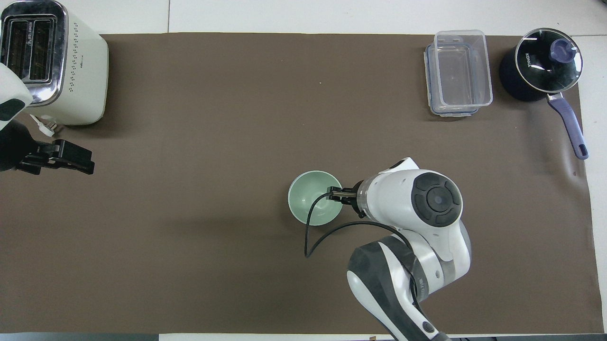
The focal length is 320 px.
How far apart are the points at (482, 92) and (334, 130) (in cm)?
41.4
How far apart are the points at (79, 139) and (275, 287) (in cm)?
65.5
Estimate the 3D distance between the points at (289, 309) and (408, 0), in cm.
89.9
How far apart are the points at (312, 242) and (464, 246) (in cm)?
44.9
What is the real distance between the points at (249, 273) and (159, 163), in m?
0.37
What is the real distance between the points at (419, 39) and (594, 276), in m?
0.76
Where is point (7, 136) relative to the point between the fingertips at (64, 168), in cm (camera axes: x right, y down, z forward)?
3.4, -4.0, -14.2
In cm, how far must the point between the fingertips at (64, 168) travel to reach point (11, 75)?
20.5
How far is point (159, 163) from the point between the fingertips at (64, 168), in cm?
31.3
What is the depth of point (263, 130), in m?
0.88
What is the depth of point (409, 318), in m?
0.40
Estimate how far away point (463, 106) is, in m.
0.88
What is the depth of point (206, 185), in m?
0.85
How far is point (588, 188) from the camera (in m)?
0.85
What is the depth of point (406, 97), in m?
0.88
